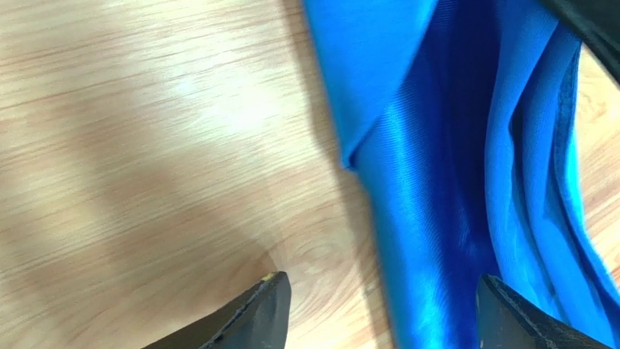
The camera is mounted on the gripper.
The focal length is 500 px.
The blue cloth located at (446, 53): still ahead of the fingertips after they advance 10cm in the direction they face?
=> No.
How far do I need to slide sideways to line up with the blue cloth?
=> Right 2.0cm.
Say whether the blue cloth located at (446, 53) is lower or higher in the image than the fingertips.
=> Higher.
